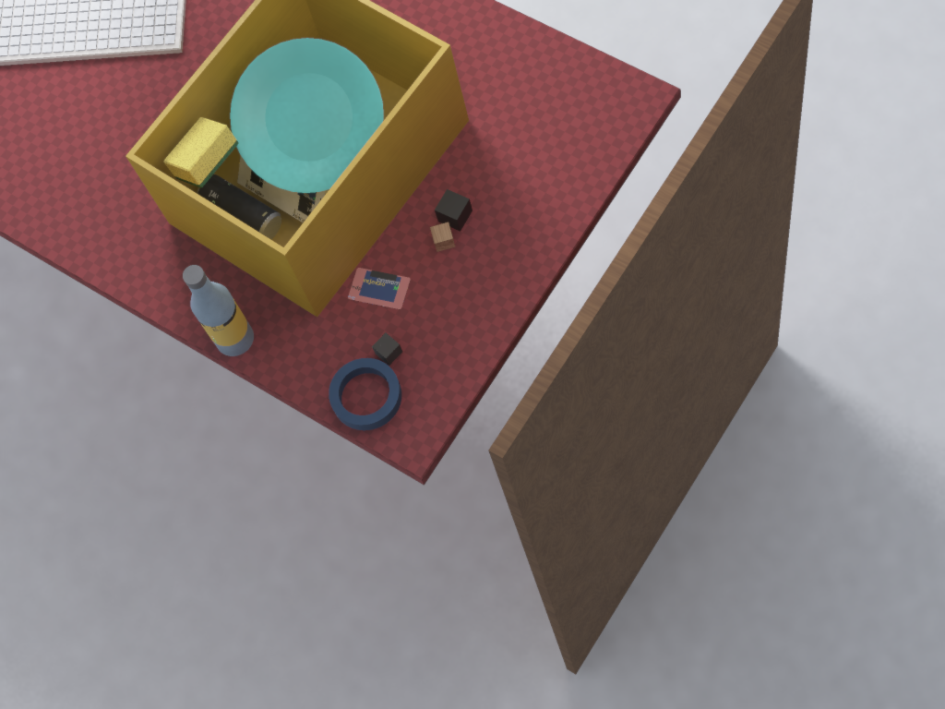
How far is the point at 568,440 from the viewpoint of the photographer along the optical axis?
2279 mm

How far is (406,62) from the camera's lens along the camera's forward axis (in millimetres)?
2640

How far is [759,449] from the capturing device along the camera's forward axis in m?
3.314

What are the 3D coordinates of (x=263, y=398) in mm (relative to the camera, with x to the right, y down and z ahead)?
(-425, 89, 3485)

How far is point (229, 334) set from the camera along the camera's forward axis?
2532mm

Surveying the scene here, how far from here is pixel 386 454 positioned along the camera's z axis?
2.512 m

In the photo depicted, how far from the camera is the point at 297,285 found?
2.515m

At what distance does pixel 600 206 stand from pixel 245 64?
1.923 feet

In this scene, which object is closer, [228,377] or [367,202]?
[367,202]

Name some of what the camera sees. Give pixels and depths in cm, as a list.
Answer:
- bottle (218,313): 247.0 cm

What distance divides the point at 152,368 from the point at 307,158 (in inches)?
43.33

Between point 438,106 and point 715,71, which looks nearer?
point 438,106

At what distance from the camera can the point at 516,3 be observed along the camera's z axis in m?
3.765

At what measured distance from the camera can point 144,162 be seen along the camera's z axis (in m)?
2.494

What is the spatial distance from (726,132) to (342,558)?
1433mm

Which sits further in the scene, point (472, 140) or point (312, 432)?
point (312, 432)

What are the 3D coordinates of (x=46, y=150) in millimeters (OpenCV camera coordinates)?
(-691, -330, 2783)

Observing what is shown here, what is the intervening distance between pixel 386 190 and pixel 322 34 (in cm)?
34.3
